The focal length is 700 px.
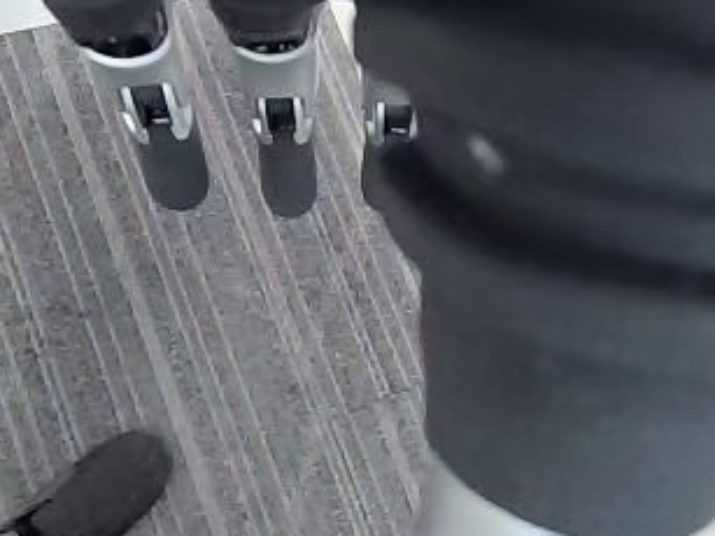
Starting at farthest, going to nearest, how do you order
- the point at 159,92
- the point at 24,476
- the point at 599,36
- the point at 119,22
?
the point at 24,476 > the point at 159,92 > the point at 119,22 > the point at 599,36

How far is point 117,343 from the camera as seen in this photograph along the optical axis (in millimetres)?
602

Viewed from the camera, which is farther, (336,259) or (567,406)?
(336,259)

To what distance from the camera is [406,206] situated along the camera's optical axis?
0.067 metres

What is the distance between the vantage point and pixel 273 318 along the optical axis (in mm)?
624

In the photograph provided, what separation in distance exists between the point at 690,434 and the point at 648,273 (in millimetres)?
16

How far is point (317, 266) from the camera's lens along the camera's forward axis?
640 mm

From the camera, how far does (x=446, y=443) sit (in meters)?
0.069

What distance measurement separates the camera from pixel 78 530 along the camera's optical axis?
0.540m

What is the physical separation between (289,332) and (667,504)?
56.9 centimetres

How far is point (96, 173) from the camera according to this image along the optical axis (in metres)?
0.627

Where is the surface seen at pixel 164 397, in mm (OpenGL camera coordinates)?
(-159, -107, -598)

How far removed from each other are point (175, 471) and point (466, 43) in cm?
58.2

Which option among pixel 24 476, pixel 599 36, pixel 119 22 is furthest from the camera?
pixel 24 476

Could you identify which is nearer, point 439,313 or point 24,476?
point 439,313

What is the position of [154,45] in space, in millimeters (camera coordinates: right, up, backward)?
(-38, 42, -136)

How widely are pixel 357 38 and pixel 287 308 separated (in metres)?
0.561

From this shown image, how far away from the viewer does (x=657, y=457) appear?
0.060 meters

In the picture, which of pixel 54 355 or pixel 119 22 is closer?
pixel 119 22

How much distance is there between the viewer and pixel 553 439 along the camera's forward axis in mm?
60

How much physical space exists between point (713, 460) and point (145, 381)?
58.0cm

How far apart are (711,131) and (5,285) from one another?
0.630m

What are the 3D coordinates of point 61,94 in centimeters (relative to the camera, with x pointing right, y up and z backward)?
(-25.5, 15.1, -63.5)
